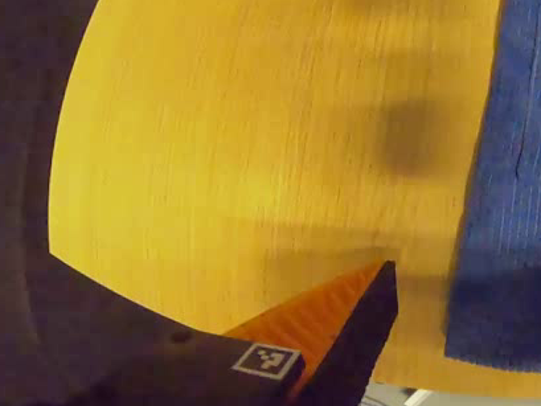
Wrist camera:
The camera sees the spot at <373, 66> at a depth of 16.7 cm.
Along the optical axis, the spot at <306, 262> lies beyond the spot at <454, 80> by 4.3 cm.
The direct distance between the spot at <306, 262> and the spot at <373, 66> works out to 10.1 cm.
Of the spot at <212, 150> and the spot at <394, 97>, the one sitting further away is the spot at <212, 150>.
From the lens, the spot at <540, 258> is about 12.6 cm away.
